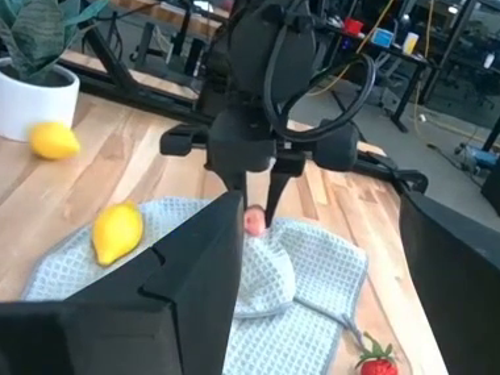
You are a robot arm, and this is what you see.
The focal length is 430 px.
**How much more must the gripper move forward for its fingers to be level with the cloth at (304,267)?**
12.0 inches

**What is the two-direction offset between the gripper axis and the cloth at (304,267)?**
0.1 inches right, then 9.9 inches down

